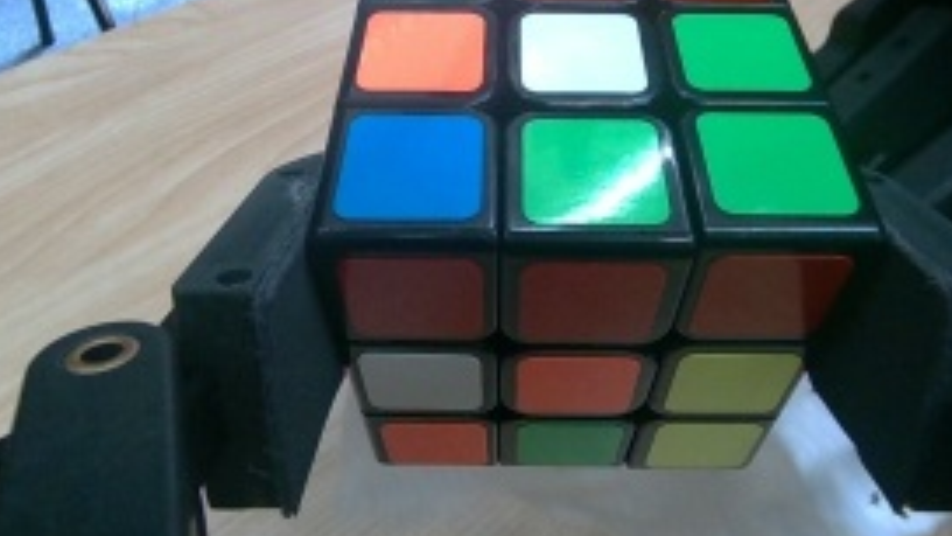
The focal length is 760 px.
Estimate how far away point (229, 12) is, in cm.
40.7
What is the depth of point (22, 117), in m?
0.343
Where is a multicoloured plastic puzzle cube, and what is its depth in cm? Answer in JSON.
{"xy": [596, 229], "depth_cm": 6.7}
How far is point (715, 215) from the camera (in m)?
0.069
